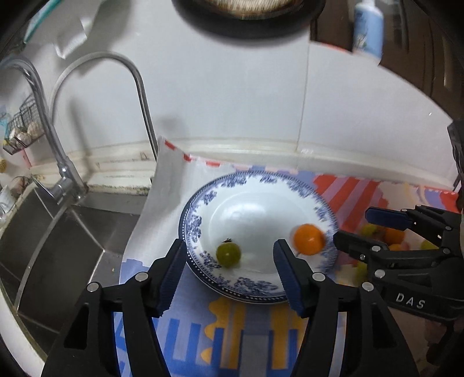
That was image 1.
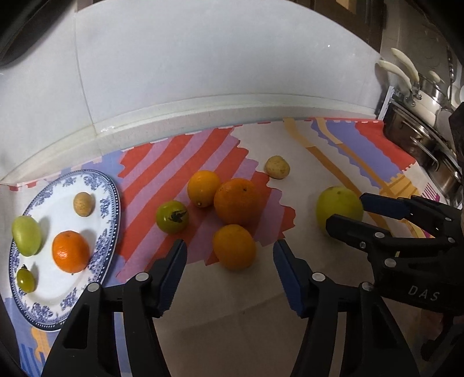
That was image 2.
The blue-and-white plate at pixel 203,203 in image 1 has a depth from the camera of 26.6 cm.
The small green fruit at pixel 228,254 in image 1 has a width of 3.1 cm.
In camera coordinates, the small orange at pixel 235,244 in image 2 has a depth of 12.6 cm.
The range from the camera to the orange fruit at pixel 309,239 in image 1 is 18.5 cm.
